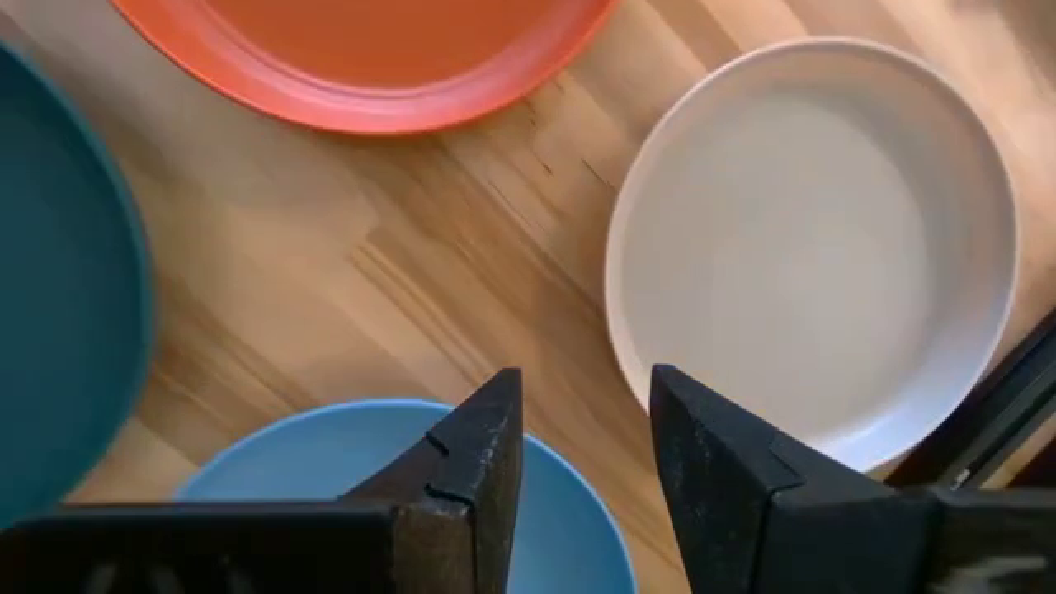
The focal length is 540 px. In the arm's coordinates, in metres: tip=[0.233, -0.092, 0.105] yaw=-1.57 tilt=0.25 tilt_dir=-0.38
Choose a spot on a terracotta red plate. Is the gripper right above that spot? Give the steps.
Terracotta red plate: pixel (368, 66)
Going straight down, the gripper lands at: (535, 305)
Gap right in the picture ≈ -0.063 m
Gap up in the picture ≈ 0.091 m
Picture right, in the arm's axes = (cos(yaw), sin(yaw)) = (cos(-1.57), sin(-1.57)) = (0.001, -1.000)
Picture up, in the arm's axes = (-sin(yaw), cos(yaw)) = (1.000, 0.001)
Move = gap right × picture right + gap up × picture up = -0.063 × (0.001, -1.000) + 0.091 × (1.000, 0.001) = (0.091, 0.063) m
Goal = tip + move = (0.233, -0.092) + (0.091, 0.063) = (0.324, -0.029) m
Distance to move = √(0.091² + 0.063²) = 0.111 m
Lined up (within 0.02 m)? 0.111 ≥ 0.02, so no
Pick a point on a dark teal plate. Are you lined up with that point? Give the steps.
Dark teal plate: pixel (75, 269)
Going straight down, the gripper lands at: (535, 305)
Gap right in the picture ≈ -0.169 m
Gap up in the picture ≈ 0.018 m
Picture right, in the arm's axes = (cos(yaw), sin(yaw)) = (cos(-1.57), sin(-1.57)) = (0.001, -1.000)
Picture up, in the arm's axes = (-sin(yaw), cos(yaw)) = (1.000, 0.001)
Move = gap right × picture right + gap up × picture up = -0.169 × (0.001, -1.000) + 0.018 × (1.000, 0.001) = (0.018, 0.169) m
Goal = tip + move = (0.233, -0.092) + (0.018, 0.169) = (0.251, 0.077) m
Distance to move = √(0.018² + 0.169²) = 0.170 m
Lined up (within 0.02 m)? 0.170 ≥ 0.02, so no
